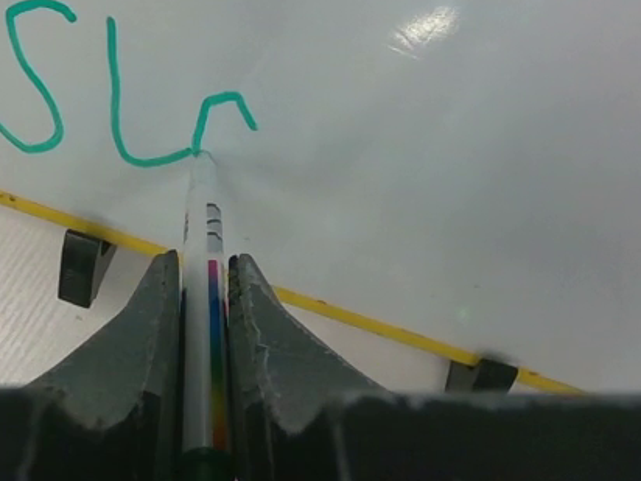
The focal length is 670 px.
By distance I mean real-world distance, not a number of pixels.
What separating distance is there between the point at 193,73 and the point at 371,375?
14.4 cm

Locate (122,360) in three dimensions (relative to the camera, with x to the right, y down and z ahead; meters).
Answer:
(-0.026, 0.015, 0.085)

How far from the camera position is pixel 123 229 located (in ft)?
0.79

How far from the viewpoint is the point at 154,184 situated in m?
0.23

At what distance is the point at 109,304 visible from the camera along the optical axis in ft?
0.87

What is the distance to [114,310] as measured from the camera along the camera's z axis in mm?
266

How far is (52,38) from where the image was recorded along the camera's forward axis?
19.5 centimetres

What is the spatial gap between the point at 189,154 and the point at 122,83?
0.03 meters

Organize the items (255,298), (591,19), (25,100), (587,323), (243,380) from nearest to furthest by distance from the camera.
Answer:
1. (243,380)
2. (255,298)
3. (591,19)
4. (25,100)
5. (587,323)

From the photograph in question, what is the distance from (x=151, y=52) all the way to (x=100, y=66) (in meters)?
0.02

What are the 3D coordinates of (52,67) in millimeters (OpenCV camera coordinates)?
(-86, -55, 202)

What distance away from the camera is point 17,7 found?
0.19 meters

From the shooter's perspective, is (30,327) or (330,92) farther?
(30,327)

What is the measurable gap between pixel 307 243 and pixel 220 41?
7.8 cm

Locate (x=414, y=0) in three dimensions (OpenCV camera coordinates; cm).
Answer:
(2.5, -6.4, 18.2)

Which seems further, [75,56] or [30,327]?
[30,327]

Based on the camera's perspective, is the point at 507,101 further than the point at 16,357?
No

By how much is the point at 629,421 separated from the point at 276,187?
19.1cm

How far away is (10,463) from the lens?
0.03 m

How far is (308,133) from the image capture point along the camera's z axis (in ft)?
0.69

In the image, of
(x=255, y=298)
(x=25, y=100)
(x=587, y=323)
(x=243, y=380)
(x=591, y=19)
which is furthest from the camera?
(x=587, y=323)

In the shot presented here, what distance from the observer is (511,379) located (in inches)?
10.33

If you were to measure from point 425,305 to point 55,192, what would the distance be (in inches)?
5.49
